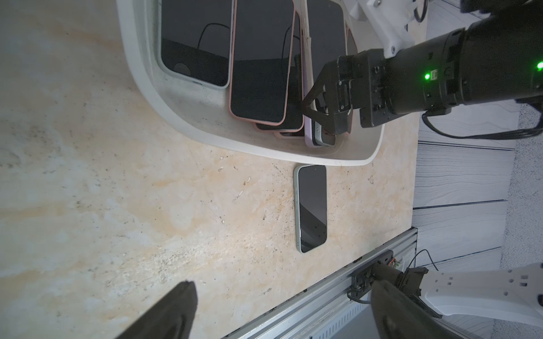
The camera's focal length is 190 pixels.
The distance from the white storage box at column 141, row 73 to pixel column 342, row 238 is 41.5 centimeters.
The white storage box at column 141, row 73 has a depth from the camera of 12.6 centimeters.
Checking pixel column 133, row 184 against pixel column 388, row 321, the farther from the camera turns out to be pixel column 133, row 184.
